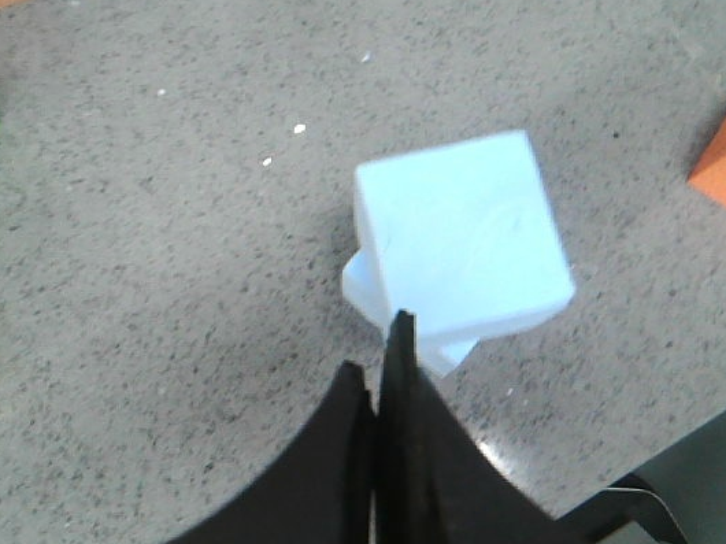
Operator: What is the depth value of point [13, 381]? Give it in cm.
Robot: 31.3 cm.
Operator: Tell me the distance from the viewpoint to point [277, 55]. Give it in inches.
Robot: 13.8 in.
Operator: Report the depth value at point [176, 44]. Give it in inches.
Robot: 13.8 in.
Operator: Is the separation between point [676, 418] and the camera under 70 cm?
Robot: Yes.
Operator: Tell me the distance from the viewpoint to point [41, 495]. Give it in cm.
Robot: 30.2 cm.
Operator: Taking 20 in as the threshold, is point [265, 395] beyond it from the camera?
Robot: No.
